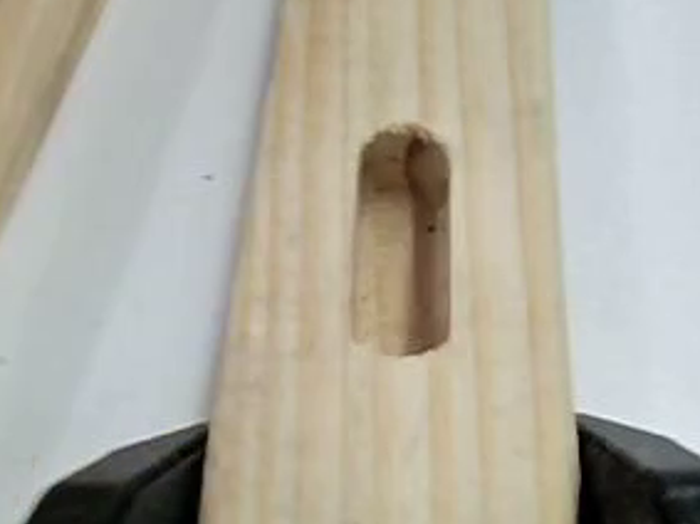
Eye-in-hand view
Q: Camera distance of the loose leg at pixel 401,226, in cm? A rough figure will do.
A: It's 10 cm away.
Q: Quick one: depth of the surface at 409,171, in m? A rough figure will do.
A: Depth: 0.11 m.
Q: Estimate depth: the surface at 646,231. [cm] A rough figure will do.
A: Approximately 12 cm.
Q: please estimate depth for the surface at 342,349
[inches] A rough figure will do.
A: 3 in or so.
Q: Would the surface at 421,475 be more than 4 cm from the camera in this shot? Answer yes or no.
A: Yes
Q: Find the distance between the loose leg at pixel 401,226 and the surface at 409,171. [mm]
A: About 8 mm, straight-line.
